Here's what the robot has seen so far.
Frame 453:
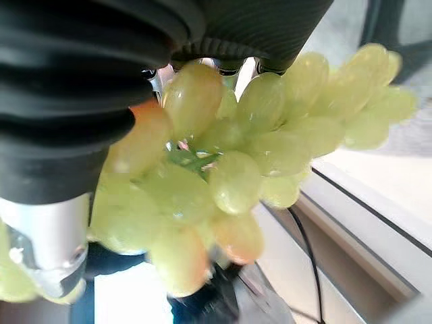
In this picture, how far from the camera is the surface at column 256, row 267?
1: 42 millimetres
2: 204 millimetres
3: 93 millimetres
2: 204 millimetres
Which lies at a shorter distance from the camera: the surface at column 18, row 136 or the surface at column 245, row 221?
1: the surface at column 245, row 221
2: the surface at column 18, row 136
2: the surface at column 18, row 136
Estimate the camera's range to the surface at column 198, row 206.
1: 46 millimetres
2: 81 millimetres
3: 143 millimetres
2: 81 millimetres
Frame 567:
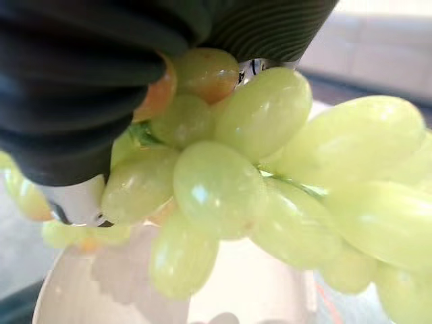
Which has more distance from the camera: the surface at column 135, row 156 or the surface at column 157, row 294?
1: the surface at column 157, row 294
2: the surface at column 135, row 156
1: the surface at column 157, row 294
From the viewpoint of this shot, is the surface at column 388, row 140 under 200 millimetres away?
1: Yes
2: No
1: Yes
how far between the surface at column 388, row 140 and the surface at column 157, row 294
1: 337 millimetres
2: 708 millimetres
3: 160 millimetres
3: 160 millimetres
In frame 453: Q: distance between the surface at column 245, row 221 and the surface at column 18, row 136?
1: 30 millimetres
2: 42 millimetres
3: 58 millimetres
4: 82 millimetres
4: 82 millimetres
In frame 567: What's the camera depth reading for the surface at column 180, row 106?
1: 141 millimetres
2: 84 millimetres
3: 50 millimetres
2: 84 millimetres
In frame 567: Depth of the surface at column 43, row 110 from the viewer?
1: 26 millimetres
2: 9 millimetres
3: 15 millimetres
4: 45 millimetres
4: 45 millimetres
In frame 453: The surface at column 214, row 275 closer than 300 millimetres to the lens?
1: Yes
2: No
1: Yes
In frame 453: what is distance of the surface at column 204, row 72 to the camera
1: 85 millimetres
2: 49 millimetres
1: 85 millimetres
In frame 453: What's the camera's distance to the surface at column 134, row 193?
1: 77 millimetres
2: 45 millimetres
1: 77 millimetres
